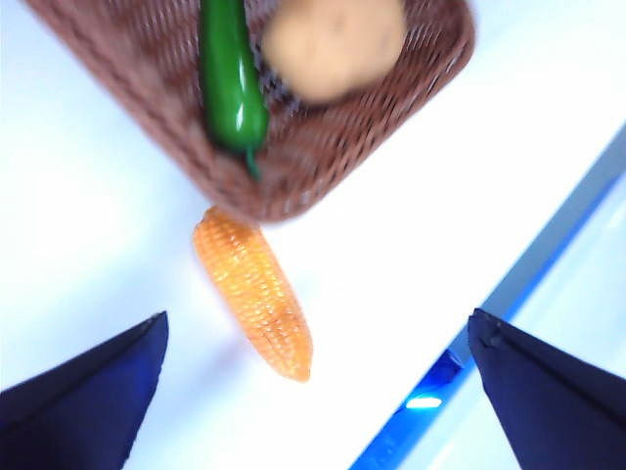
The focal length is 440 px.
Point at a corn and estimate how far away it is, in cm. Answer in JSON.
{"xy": [233, 250], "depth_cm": 27.4}
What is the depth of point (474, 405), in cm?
8.7
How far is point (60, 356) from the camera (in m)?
0.28
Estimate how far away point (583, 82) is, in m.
0.44
